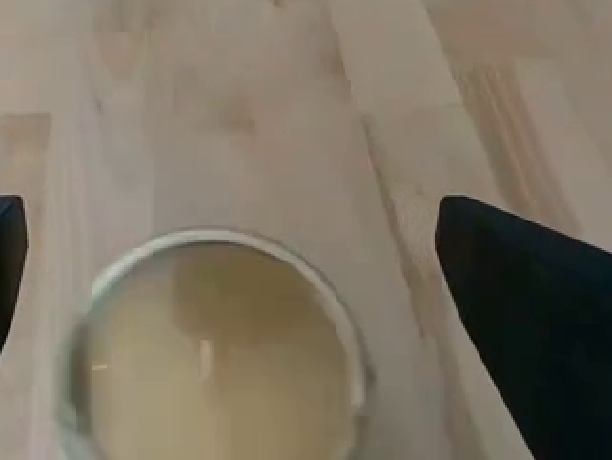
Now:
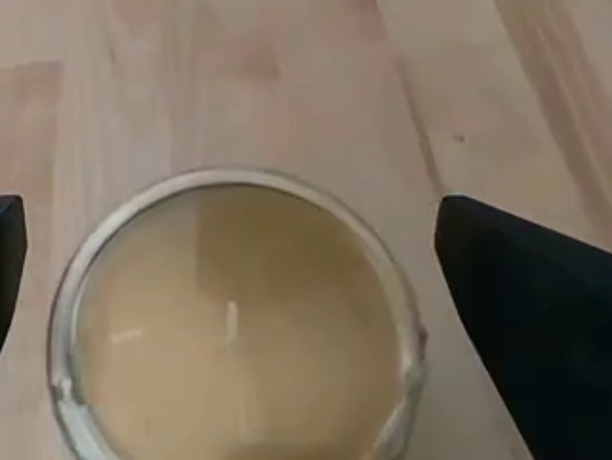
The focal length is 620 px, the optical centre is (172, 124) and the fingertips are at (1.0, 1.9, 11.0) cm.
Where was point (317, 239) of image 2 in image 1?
[283, 292]
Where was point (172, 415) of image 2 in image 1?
[163, 444]
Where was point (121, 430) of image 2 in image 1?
[119, 457]
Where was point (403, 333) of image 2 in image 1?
[354, 371]
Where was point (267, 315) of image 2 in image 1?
[238, 357]
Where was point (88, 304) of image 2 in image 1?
[93, 348]
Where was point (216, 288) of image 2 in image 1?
[196, 332]
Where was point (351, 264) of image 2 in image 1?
[311, 314]
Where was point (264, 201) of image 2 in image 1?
[239, 257]
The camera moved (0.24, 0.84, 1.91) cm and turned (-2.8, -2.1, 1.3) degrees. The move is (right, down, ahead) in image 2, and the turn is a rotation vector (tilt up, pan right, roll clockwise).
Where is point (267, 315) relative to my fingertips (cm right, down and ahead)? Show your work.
Same point in image 1: (238, 357)
Lens distortion: small
With the camera's turn undone = (238, 357) rotated by (2.8, 2.1, -1.3) degrees = (265, 322)
Parallax in y = 322 − 315 = 7 px, too small to triangulate
Depth ≈ 9.7 cm
Right of the camera = (x − centre x) × depth ÷ focal length = (267 − 172) × 9.7 ÷ 620 = 1.5 cm
Down from the camera = (y − centre y) × depth ÷ focal length = (315 − 124) × 9.7 ÷ 620 = 3.0 cm
From the fingertips = (right, down, depth) − fingertips = (1.5, 3.0, 9.7) − (1.0, 1.9, 11.0) = (0.5, 1.1, -1.3) cm
Between the fingers? yes
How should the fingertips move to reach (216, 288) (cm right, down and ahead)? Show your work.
Same point in image 1: (196, 332)
Lens distortion: small, but the point shifts too little to triangulate reliably
Depth ≈ 9.9 cm
Right of the camera = (x − centre x) × depth ÷ focal length = (216 − 172) × 9.9 ÷ 620 = 0.7 cm
Down from the camera = (y − centre y) × depth ÷ focal length = (288 − 124) × 9.9 ÷ 620 = 2.6 cm
From the fingertips = (right, down, depth) − fingertips = (0.7, 2.6, 9.9) − (1.0, 1.9, 11.0) = (-0.3, 0.7, -1.1) cm
Between the fingers? yes
